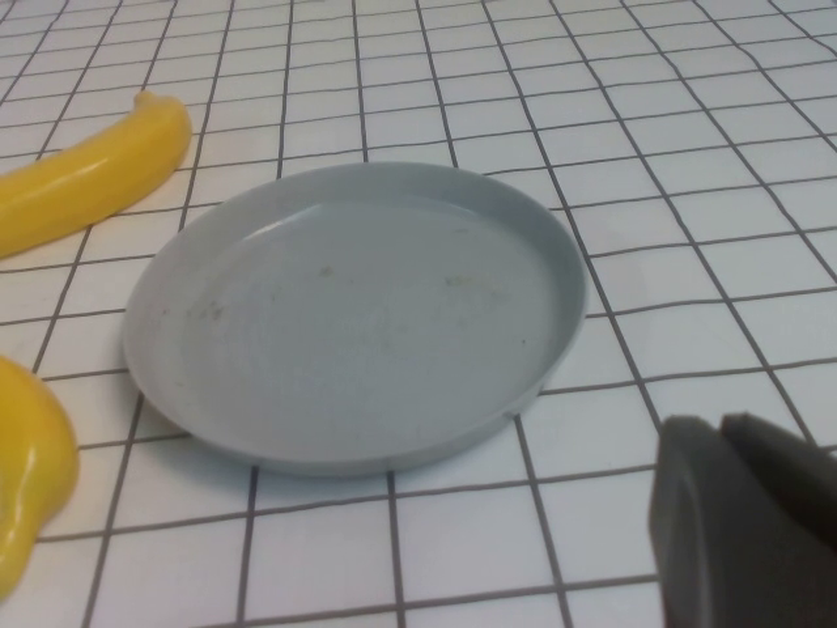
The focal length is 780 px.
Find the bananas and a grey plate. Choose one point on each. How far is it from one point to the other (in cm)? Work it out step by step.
Bananas: at (26, 471), depth ≈ 25.6 cm
Grey plate: at (355, 306), depth ≈ 33.6 cm
Difference in the image plane ≈ 11.4 cm
Depth difference = 33.6 - 25.6 = 8.0 cm
Distance = √(difference in the image plane² + depth difference²) = √(11.4² + 8.0²) = 13.9 cm
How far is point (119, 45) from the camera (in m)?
0.572
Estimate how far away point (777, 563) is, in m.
0.078
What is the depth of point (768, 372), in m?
0.296
